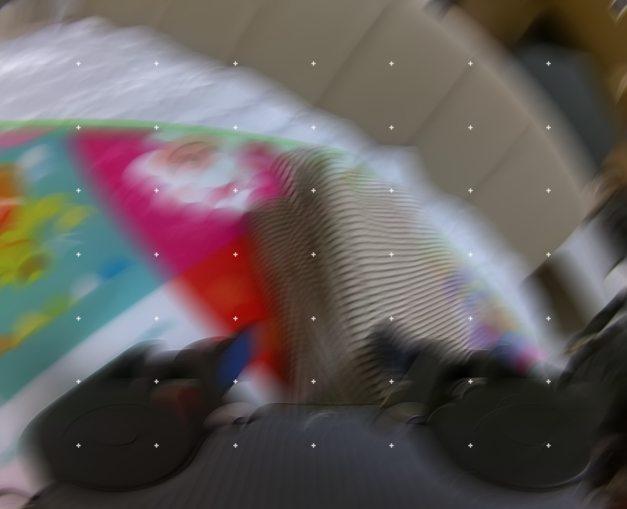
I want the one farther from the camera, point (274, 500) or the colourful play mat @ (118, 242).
The colourful play mat @ (118, 242)
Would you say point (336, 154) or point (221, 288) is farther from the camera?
Point (336, 154)
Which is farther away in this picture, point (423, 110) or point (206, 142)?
Point (423, 110)
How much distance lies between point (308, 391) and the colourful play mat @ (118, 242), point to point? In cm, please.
14.7cm
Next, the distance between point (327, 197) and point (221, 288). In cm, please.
9.1cm
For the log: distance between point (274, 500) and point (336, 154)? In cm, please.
43.6cm
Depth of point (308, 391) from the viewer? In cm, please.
13.4cm
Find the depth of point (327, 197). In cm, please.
14.8cm
